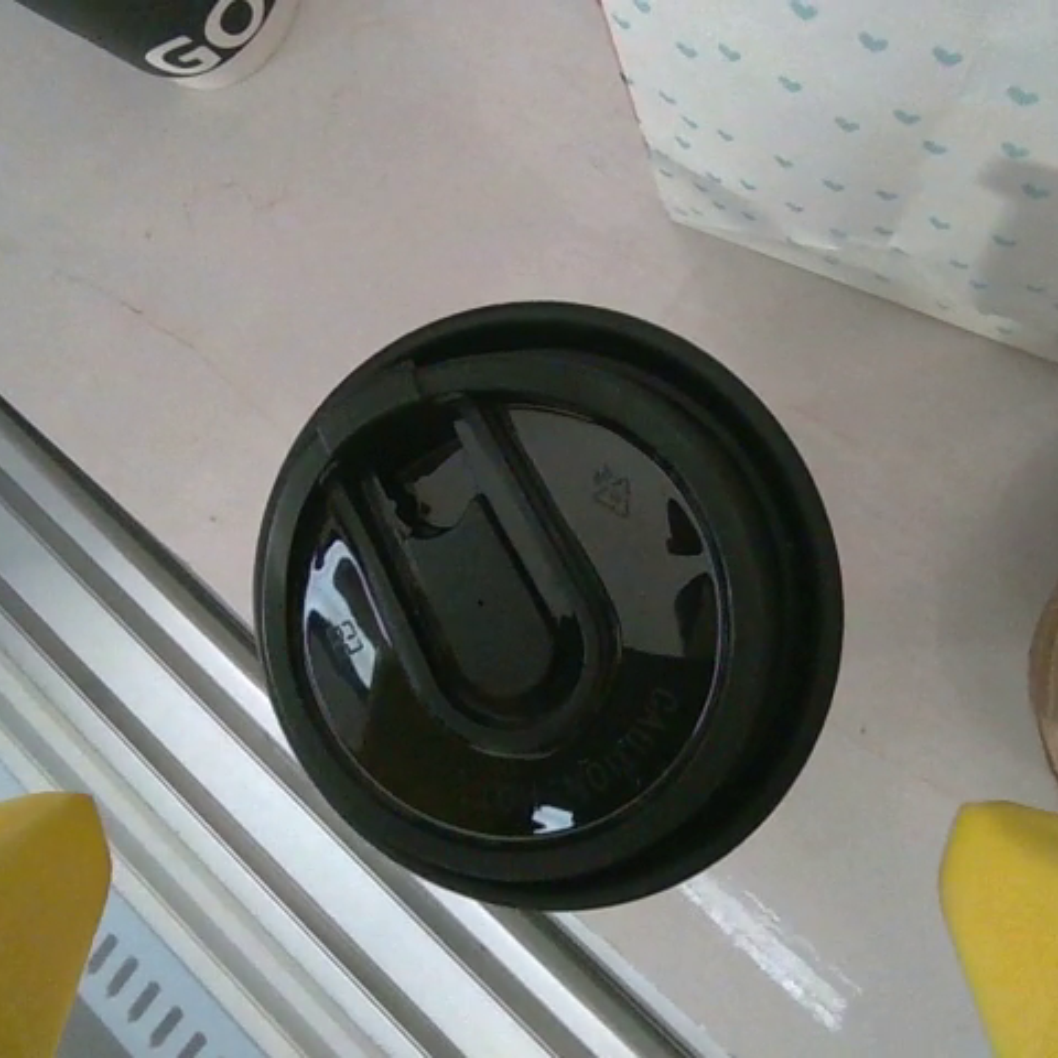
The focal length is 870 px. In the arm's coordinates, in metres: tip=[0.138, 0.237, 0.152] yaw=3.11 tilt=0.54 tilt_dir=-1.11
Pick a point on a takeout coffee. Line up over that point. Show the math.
Takeout coffee: pixel (547, 600)
Going straight down, the gripper lands at: (562, 788)
Offset right in the picture ≈ -0.003 m
Offset up in the picture ≈ 0.024 m
Picture right, in the arm's axes = (cos(yaw), sin(yaw)) = (cos(3.11), sin(3.11)) = (-1.000, 0.032)
Picture up, in the arm's axes = (-sin(yaw), cos(yaw)) = (-0.032, -1.000)
Move = offset right × picture right + offset up × picture up = -0.003 × (-1.000, 0.032) + 0.024 × (-0.032, -1.000) = (0.002, -0.024) m
Goal = tip + move = (0.138, 0.237) + (0.002, -0.024) = (0.140, 0.213) m
Length of the move = √(0.002² + (-0.024)²) = 0.024 m
Lined up before the move (within 0.02 m)? 0.024 ≥ 0.02, so no
